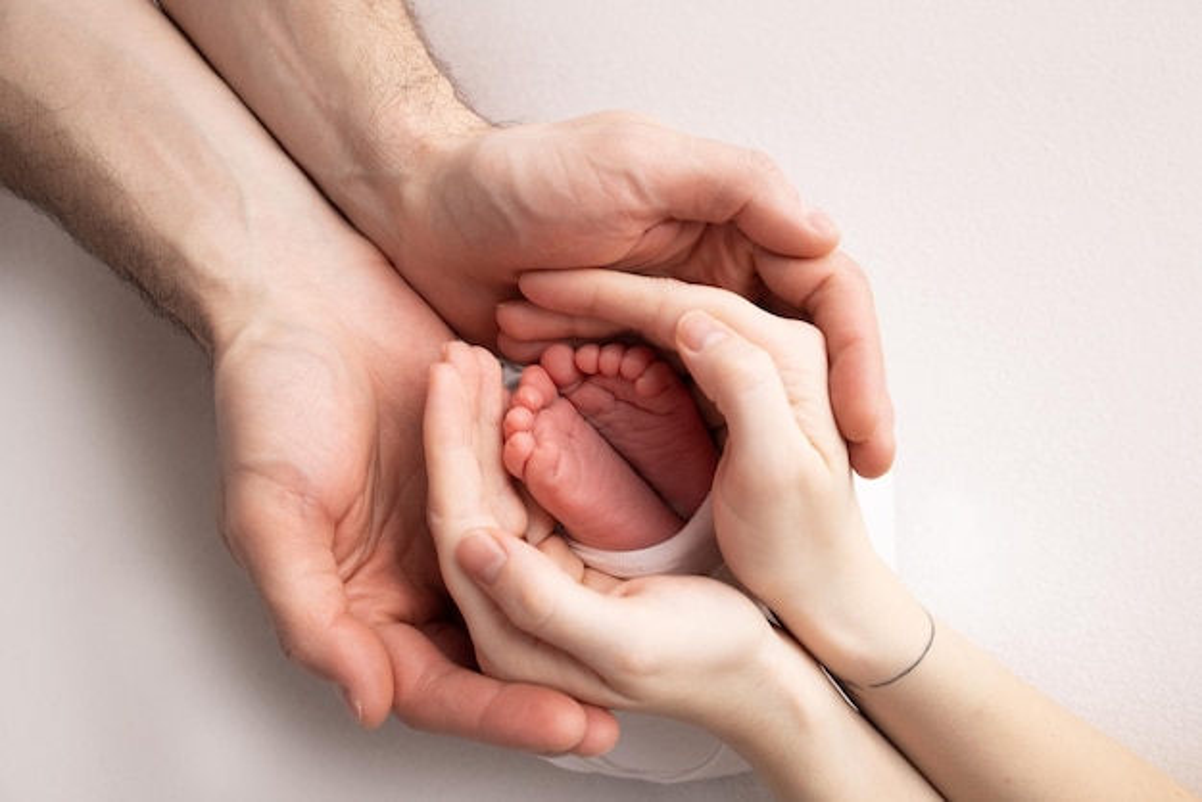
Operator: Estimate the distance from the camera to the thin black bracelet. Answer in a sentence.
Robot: The thin black bracelet lies at roughly 77.7 centimetres from the camera.
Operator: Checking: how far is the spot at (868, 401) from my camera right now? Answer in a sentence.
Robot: The z-distance from the camera to the spot at (868, 401) is 75.0 centimetres.
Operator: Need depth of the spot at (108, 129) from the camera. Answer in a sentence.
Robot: The spot at (108, 129) has a depth from the camera of 87.3 centimetres.
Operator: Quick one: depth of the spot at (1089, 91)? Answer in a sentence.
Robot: The distance between the lens and the spot at (1089, 91) is 98.1 centimetres.
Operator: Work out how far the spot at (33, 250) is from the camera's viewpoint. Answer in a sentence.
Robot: Measured from the camera, the spot at (33, 250) is 94.6 centimetres away.
